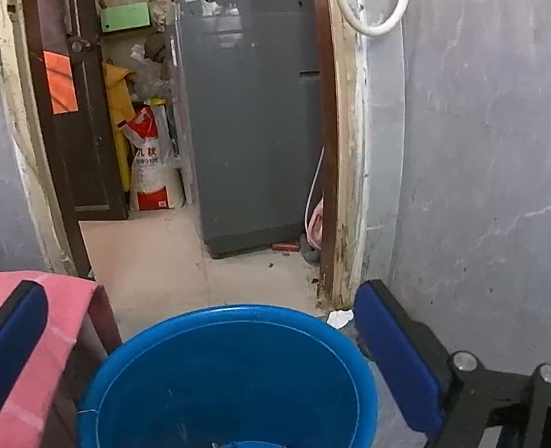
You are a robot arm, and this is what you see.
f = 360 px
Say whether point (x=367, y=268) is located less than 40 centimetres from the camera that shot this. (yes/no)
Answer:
no
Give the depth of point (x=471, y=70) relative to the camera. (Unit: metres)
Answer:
approx. 0.508 metres
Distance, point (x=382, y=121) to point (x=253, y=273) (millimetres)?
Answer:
approx. 644 millimetres
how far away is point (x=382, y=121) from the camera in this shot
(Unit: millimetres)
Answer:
approx. 745 millimetres
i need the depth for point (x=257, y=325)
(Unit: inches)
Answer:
approx. 15.4 inches
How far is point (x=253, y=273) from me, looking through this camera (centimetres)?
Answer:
approx. 116.4 centimetres
